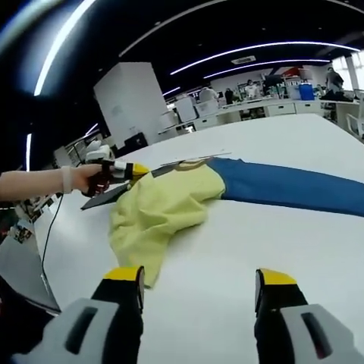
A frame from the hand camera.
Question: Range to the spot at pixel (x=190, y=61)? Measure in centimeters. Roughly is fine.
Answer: That's 383 cm.

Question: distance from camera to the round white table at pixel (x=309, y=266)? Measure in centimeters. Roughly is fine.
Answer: Depth: 10 cm.

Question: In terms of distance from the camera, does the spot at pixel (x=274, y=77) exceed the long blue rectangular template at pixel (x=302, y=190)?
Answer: Yep.

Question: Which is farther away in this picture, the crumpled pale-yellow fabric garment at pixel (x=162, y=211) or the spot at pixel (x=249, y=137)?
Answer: My answer is the spot at pixel (x=249, y=137).

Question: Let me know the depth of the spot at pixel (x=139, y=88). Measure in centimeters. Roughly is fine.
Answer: Looks like 268 cm.

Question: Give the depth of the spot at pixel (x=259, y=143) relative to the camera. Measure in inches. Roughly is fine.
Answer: The depth is 18 in.

